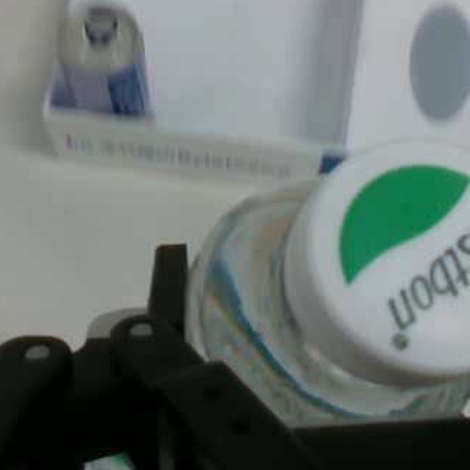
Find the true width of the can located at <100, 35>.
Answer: 0.048 m
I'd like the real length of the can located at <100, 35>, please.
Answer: 0.068 m
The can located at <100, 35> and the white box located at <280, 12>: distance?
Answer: 0.199 m
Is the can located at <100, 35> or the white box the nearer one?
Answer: The can
